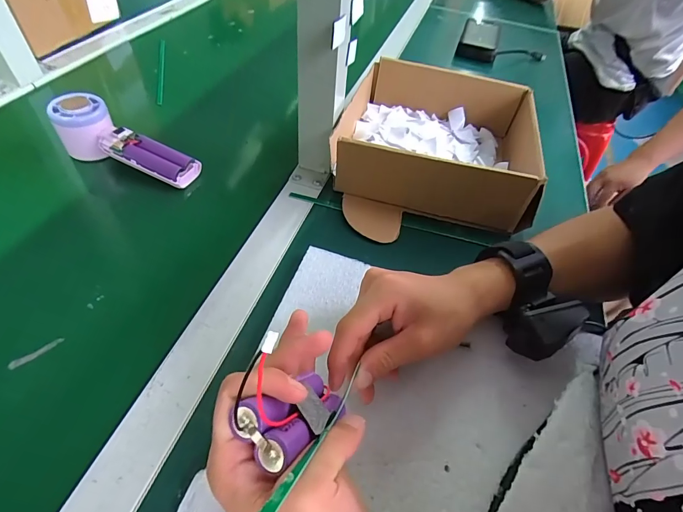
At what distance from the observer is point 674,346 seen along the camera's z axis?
19.8cm

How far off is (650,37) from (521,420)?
1.238 m

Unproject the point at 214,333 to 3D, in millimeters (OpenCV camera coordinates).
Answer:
(-103, 63, 307)

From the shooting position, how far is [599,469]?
24.0cm

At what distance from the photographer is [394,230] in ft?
1.286

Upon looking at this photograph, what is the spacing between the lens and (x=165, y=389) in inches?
10.80

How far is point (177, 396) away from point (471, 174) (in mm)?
314

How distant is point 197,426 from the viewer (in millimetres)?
262

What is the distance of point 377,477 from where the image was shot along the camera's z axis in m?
0.244

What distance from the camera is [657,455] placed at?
19.5 cm

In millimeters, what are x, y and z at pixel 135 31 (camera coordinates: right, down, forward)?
(-375, -408, 688)

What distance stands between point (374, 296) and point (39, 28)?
69.7cm

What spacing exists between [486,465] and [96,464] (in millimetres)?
253

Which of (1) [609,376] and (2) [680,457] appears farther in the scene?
(1) [609,376]

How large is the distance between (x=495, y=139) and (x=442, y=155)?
110 mm

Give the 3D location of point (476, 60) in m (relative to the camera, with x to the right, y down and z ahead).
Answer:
(0.251, -0.362, 0.703)

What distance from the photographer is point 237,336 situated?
0.998ft

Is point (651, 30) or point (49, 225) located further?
point (651, 30)

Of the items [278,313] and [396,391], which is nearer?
[396,391]

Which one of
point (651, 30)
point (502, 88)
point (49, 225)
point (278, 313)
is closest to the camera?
point (278, 313)

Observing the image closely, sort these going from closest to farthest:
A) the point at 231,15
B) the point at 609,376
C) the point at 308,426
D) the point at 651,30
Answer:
the point at 308,426, the point at 609,376, the point at 651,30, the point at 231,15

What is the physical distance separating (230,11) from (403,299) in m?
1.374

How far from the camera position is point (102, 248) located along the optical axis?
2.262 feet
